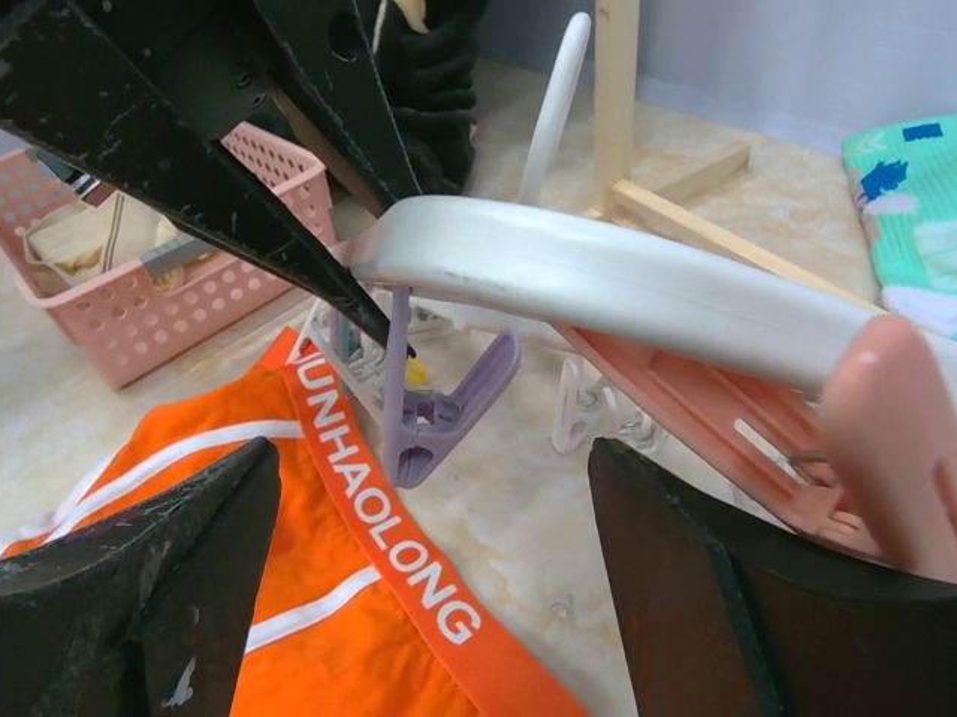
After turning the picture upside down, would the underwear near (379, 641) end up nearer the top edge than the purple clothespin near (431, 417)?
Yes.

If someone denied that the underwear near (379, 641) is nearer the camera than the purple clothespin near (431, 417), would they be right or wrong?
Right.

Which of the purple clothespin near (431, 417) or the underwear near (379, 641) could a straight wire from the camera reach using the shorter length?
The purple clothespin.

